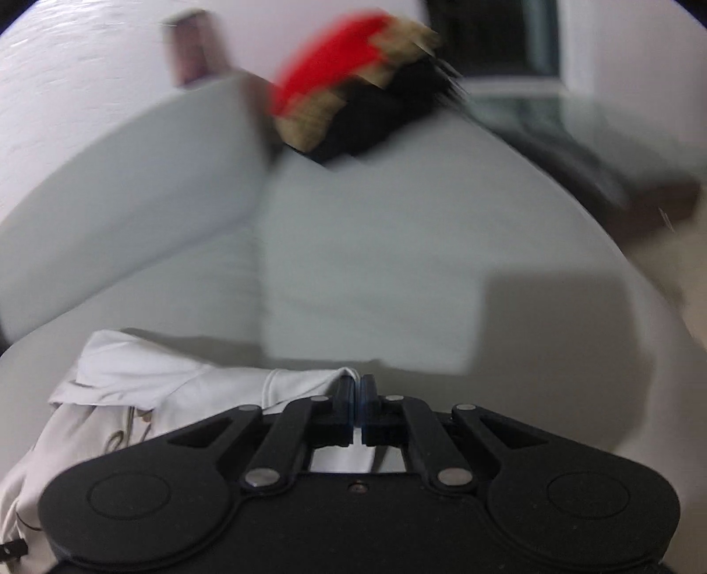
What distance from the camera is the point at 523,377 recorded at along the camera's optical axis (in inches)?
6.18

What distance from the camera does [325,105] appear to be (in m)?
0.370

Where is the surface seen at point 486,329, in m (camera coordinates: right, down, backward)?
(0.073, 0.013, -0.182)

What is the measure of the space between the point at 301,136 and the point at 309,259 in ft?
0.686

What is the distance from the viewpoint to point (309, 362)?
251 mm

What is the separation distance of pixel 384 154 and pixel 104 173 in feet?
1.619

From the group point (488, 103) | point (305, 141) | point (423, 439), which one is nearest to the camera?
point (423, 439)

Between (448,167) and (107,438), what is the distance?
423 millimetres

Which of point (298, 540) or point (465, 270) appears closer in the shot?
point (298, 540)

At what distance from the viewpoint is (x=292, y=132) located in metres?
0.406

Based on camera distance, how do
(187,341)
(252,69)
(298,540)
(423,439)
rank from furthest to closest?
1. (252,69)
2. (187,341)
3. (423,439)
4. (298,540)

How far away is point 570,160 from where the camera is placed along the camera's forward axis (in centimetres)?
39.1

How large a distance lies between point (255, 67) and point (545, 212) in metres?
0.583

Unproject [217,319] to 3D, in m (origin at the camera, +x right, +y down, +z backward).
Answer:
(-0.160, 0.013, -0.343)

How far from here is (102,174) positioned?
41.8cm

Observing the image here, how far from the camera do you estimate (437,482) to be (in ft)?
0.180

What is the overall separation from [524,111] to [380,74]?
1.361 feet

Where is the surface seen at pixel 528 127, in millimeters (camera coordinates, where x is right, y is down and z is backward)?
(319, -344, -497)

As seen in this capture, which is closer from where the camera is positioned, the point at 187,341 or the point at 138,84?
the point at 187,341

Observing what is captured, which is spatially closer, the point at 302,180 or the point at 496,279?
the point at 496,279

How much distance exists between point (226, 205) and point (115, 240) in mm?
232

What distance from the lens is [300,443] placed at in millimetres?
72

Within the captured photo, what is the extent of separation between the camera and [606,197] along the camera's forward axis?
353 mm
